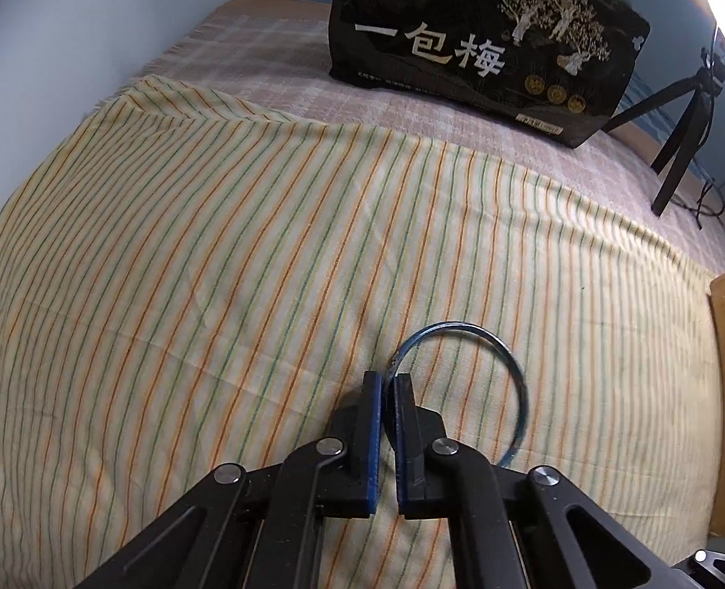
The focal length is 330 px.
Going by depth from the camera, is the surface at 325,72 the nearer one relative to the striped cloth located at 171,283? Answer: No.
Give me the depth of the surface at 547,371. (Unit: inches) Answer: 5.4 inches.
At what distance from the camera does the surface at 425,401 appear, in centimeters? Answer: 12.5 centimeters.
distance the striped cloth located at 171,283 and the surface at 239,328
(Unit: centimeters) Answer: 4.0 centimeters.
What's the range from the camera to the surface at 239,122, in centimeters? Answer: 17.3 centimeters.
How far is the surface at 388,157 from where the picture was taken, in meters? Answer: 0.174 meters.
